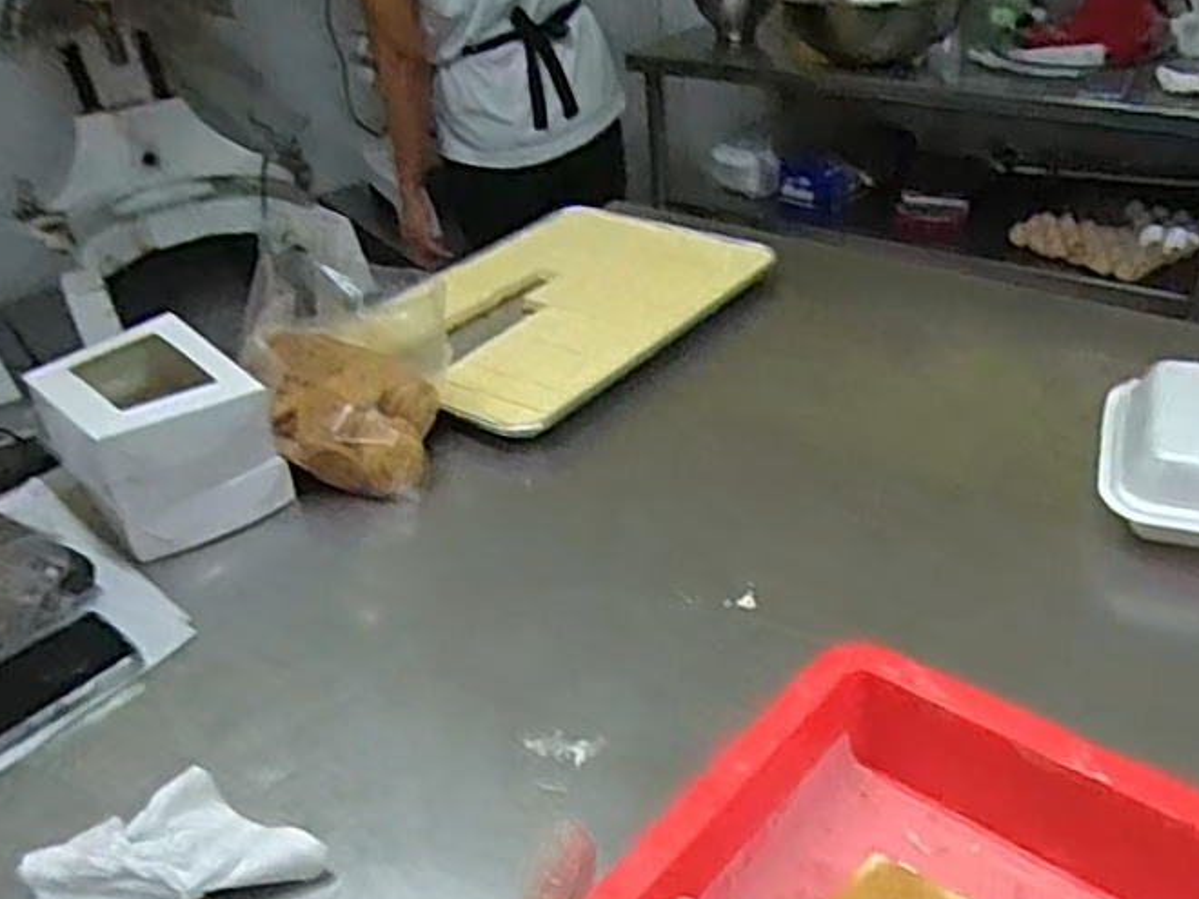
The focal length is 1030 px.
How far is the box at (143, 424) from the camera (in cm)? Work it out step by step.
Opposite edges: (120, 332), (211, 542)
Physical size ≈ 19.4 cm
Size in pixels = √((211 - 120)² + (542 - 332)²) = 229 px
Depth = focal length · physical size / size in pixels = 1030 · 19.4 / 229 = 87.3 cm
